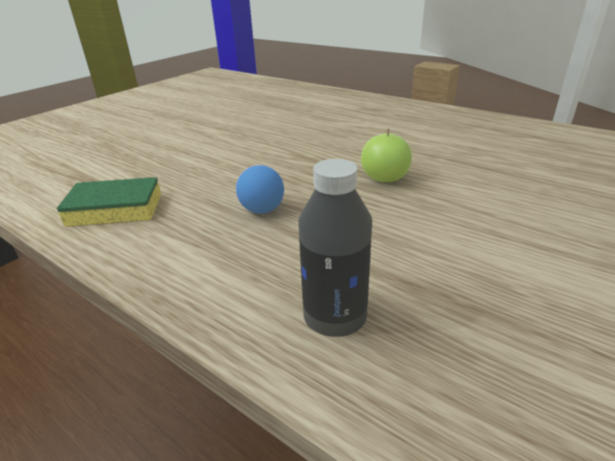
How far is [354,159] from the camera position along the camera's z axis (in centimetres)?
63.6

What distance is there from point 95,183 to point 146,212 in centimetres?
9.4

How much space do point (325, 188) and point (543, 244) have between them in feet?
0.920

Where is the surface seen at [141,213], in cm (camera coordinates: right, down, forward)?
(-19.4, -2.0, 50.1)

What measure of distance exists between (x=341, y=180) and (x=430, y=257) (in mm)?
187

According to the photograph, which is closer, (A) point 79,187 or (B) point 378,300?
(B) point 378,300

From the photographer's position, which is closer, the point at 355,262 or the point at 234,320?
the point at 355,262

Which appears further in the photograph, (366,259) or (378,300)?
(378,300)

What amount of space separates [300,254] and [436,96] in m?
2.539

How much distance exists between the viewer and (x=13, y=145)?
734 millimetres

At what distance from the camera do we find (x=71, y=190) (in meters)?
0.523

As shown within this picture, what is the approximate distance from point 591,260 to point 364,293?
0.247 metres

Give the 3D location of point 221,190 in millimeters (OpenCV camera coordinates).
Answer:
(-114, -54, 568)

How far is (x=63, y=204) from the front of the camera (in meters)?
0.494

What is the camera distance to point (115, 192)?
515mm

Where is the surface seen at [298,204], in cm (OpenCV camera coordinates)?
(-1.1, -3.2, 52.8)

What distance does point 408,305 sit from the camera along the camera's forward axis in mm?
373

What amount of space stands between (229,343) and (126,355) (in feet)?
3.658

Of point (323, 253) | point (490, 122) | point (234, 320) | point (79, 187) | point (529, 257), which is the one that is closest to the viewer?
point (323, 253)

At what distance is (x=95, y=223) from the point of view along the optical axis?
50.2cm

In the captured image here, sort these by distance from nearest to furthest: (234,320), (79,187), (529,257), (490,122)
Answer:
1. (234,320)
2. (529,257)
3. (79,187)
4. (490,122)

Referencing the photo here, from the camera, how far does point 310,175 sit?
0.596 meters

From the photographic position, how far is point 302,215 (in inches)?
12.25
